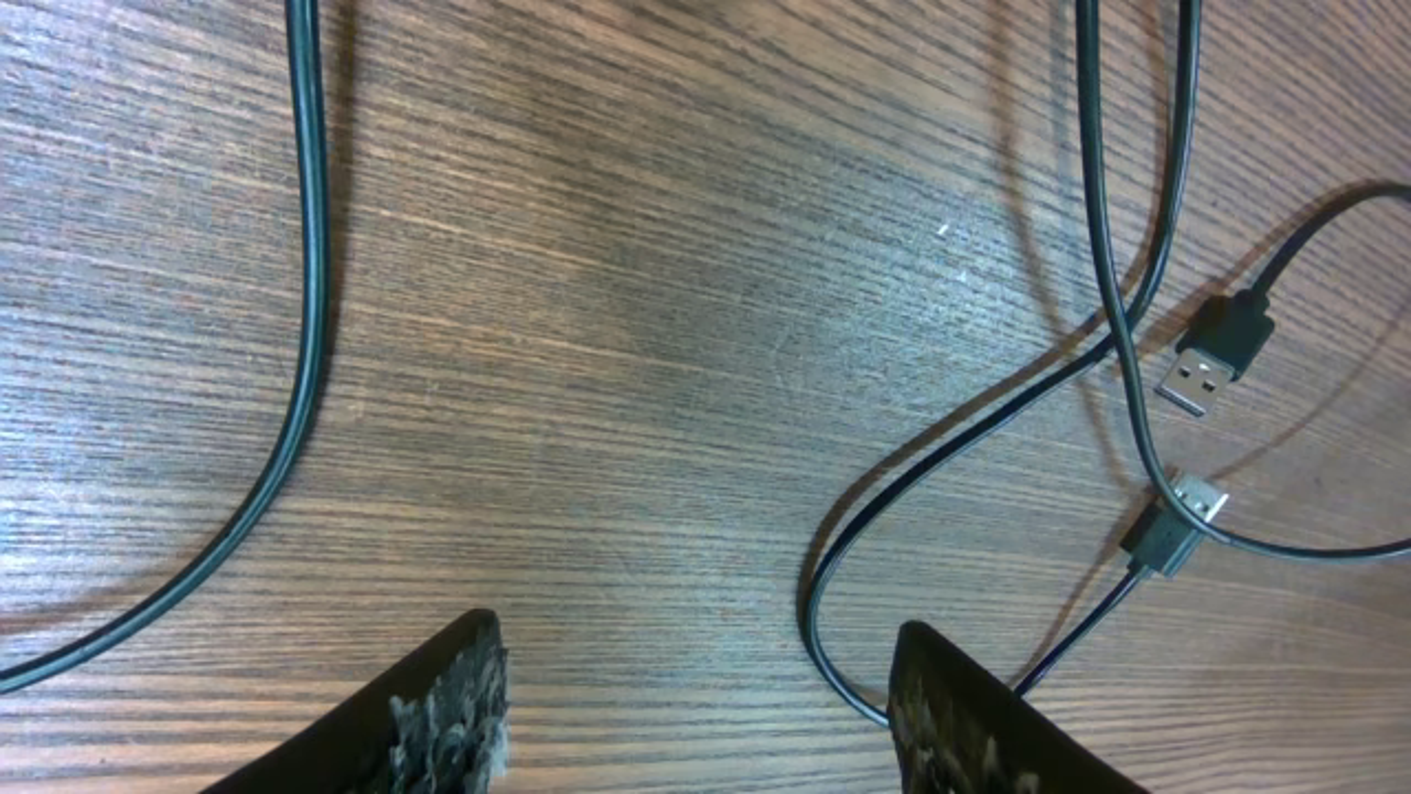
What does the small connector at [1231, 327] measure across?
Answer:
roughly 1.6 cm
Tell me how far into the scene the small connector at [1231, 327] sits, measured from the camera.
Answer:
roughly 17.4 cm
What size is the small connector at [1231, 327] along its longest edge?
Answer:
roughly 3.2 cm
